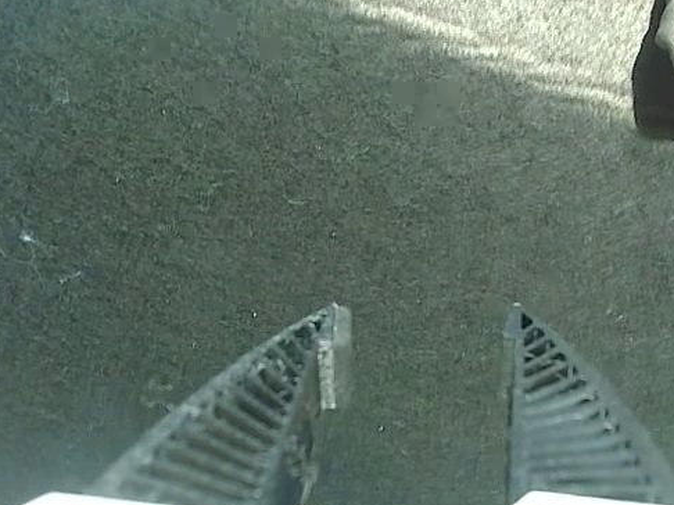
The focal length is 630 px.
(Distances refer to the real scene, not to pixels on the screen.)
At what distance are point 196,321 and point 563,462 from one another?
204 millimetres

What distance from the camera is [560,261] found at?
261 mm

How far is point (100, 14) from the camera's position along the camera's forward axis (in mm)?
244

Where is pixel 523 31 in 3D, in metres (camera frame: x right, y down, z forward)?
(0.073, -0.086, 0.240)

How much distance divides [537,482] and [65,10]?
24.0 cm

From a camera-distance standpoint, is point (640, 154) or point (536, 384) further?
point (640, 154)

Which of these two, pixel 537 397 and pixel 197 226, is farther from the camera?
pixel 197 226

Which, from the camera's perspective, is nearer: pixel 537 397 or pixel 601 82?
pixel 537 397

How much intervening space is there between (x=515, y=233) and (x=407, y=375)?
7.6cm

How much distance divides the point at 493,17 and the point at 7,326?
0.774 ft

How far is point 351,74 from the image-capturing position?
9.69 inches

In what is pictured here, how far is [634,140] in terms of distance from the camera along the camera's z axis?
24.9 cm

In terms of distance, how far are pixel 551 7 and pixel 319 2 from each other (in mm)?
89

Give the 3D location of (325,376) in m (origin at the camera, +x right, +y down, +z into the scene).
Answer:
(-0.002, 0.024, 0.122)

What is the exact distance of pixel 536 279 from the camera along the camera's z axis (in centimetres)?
26.3

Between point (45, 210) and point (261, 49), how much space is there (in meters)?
0.110

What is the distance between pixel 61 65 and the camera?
24.9cm

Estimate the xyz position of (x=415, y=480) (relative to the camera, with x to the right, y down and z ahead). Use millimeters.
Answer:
(35, 101, 284)

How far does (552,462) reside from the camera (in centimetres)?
9.0

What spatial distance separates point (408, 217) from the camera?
0.259m

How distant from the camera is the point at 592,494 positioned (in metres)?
0.084
